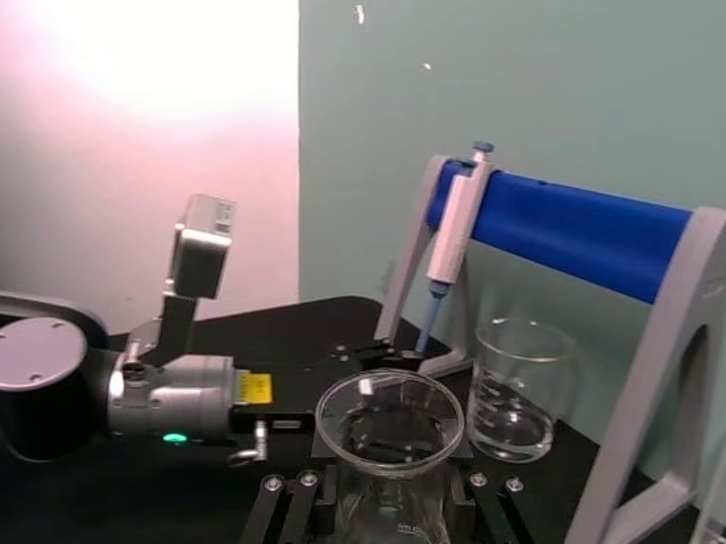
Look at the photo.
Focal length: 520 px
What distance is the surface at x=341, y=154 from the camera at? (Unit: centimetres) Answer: 91.7
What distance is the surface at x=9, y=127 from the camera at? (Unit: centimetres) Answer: 83.5
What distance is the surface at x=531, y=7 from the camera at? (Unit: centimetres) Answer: 54.0
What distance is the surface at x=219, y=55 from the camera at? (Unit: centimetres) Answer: 93.6
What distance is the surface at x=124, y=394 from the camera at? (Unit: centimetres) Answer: 32.1
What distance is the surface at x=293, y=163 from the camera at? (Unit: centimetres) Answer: 106.5
